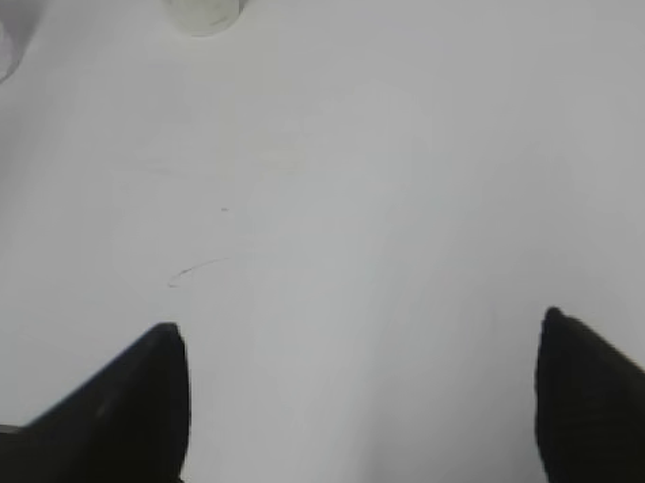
the surface at (535, 19) camera depth: 484 mm
sensor-to-surface at (609, 364) distance: 93 mm
the surface at (530, 102) depth estimate: 439 mm
depth at the surface at (128, 183): 433 mm
closer to viewer the surface at (272, 421) vs the surface at (276, 137): the surface at (272, 421)
measured distance the surface at (530, 102) to the surface at (272, 421): 266 mm
depth reading for the surface at (509, 71): 457 mm
